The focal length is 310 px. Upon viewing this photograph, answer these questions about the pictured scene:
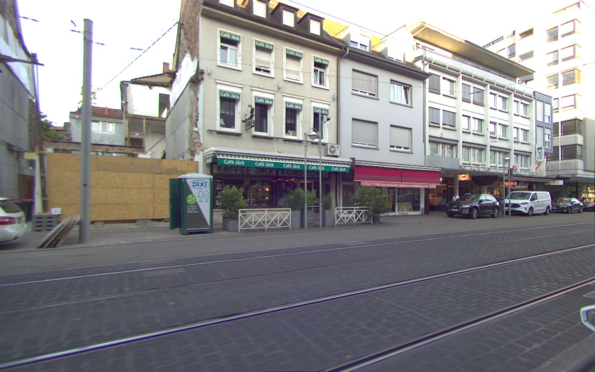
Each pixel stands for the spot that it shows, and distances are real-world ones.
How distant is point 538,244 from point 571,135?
44557 mm

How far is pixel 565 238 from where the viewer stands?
9.33m

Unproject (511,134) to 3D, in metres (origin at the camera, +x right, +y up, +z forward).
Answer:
(22.47, 5.48, 32.35)

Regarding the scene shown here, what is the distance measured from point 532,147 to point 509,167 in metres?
8.18

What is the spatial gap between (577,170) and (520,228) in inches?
1632

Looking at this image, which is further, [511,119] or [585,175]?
[585,175]

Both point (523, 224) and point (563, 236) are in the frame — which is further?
point (523, 224)

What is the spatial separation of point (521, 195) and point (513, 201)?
2.81 feet

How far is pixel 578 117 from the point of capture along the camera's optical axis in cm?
4136

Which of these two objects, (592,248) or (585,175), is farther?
(585,175)

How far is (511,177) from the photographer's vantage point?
30595mm

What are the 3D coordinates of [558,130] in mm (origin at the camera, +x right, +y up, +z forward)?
(35762, 7725, 42177)

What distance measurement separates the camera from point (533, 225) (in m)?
13.1

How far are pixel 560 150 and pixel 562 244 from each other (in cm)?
4976

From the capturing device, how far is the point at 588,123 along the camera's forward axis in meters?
42.2

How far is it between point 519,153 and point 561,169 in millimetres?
13272

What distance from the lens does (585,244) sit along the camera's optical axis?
8.50 meters

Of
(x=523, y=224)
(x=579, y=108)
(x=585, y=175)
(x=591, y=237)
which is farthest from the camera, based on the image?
(x=579, y=108)

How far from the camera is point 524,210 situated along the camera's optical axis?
24.2 meters

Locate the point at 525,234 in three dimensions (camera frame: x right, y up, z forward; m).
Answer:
(7.75, -1.51, 10.46)

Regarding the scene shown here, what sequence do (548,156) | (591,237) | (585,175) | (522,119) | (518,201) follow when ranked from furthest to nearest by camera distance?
(548,156) > (585,175) > (522,119) > (518,201) > (591,237)

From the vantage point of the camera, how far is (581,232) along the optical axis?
35.1 ft

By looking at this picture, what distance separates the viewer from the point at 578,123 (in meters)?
41.3
